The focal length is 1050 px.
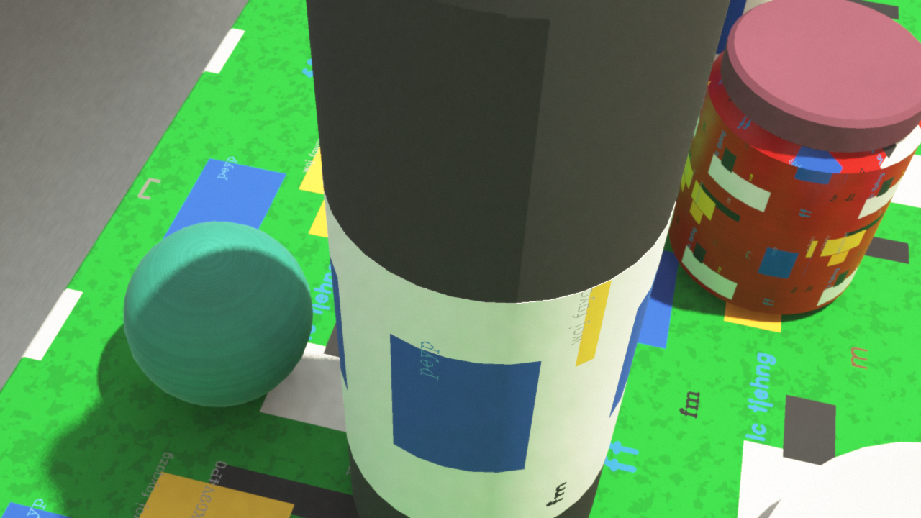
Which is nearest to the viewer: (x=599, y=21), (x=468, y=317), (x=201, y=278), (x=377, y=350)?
(x=599, y=21)

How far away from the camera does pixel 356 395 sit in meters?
0.299

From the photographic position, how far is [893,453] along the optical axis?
36.5 cm

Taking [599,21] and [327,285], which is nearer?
[599,21]

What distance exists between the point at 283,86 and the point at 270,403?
0.597 ft

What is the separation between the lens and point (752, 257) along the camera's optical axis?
40.4 cm

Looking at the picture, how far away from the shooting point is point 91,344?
16.18 inches

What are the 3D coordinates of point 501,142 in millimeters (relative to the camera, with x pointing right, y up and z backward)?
(8, 22, -197)

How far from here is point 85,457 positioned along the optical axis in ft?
1.243

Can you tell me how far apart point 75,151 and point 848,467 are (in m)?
1.223

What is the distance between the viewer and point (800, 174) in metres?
0.367

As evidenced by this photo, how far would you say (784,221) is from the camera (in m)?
0.385

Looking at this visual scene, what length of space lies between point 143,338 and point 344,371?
0.090 m

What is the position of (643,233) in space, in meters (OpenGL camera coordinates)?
(0.041, 0.006, -0.235)

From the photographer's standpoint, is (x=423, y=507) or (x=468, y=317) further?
(x=423, y=507)

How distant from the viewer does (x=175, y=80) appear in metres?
1.481

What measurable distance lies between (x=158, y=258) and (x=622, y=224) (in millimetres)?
192
